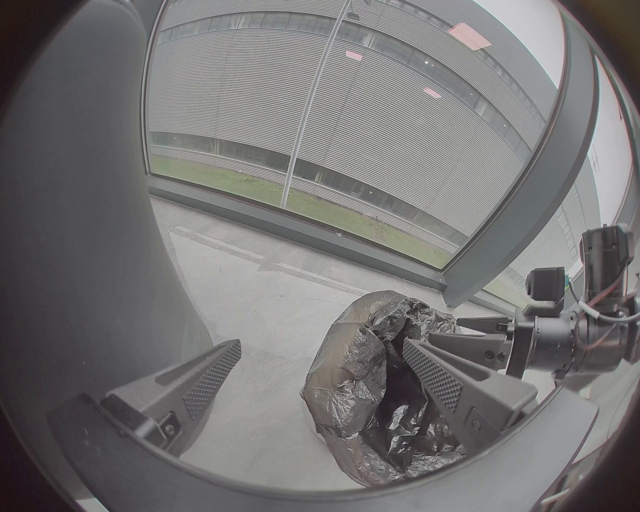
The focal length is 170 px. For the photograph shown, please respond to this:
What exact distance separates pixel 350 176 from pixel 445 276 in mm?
586

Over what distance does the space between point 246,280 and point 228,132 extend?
466 mm

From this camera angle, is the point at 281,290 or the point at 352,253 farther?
the point at 352,253

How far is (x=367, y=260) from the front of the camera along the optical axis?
598mm

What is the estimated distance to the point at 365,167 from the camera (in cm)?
47.3

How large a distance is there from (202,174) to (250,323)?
56.7 centimetres

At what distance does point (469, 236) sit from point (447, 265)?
0.158 metres

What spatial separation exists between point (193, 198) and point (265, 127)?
1.171 ft

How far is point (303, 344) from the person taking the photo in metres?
0.366

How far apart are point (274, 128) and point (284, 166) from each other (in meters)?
0.120

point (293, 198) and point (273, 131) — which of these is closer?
point (273, 131)

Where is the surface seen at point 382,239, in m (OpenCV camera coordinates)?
(0.237, -0.066, 0.631)

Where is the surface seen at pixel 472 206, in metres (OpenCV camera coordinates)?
(0.543, -0.179, 0.478)

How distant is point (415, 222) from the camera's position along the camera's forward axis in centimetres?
56.5

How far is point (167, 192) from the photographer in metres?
0.507

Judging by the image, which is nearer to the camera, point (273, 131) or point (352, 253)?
point (273, 131)

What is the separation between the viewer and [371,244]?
2.094 feet

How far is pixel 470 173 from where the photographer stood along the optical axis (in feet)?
1.340

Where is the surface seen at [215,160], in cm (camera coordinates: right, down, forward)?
(-36.3, -33.6, 49.7)

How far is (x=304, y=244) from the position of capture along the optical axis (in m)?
0.585

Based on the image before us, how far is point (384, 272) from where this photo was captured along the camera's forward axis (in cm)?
61.9
